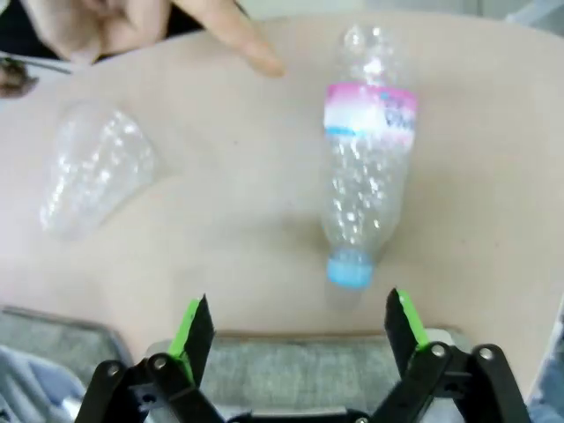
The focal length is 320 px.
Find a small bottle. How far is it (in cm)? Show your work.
Position in the image: (366, 176)
Edges: (326, 156), (410, 157)
Apparent span = sqrt((410 - 326)^2 + (157 - 156)^2) = 84 px
True span ≈ 5.3 cm
Distance from the camera = focal length * true span / apparent span = 320 * 5.3 / 84 = 20.2 cm
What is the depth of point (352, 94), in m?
0.172
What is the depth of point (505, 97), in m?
0.188
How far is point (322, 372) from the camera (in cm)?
22.1
